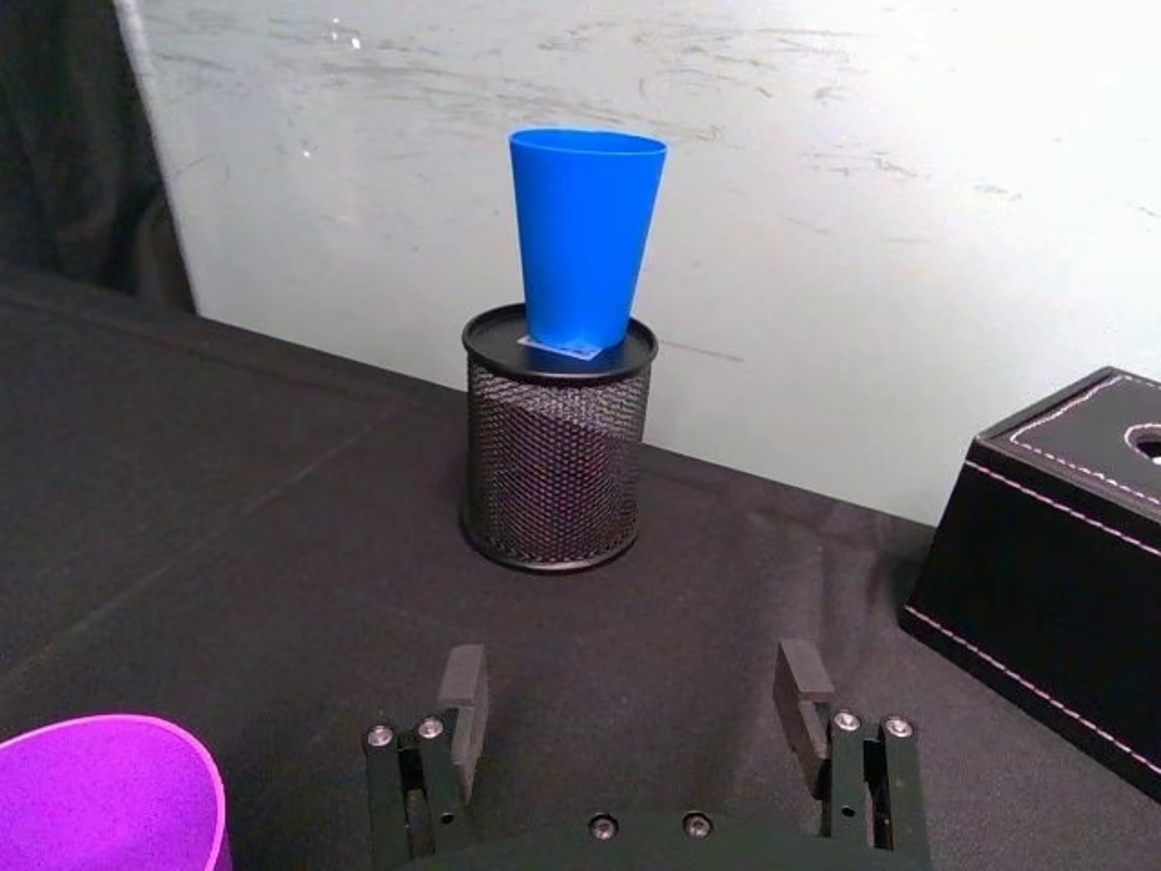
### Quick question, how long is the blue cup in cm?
about 9.3 centimetres

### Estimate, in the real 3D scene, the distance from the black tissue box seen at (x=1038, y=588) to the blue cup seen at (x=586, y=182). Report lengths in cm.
about 21.7 centimetres

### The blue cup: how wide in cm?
about 4.9 centimetres

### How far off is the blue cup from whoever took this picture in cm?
about 25.4 centimetres

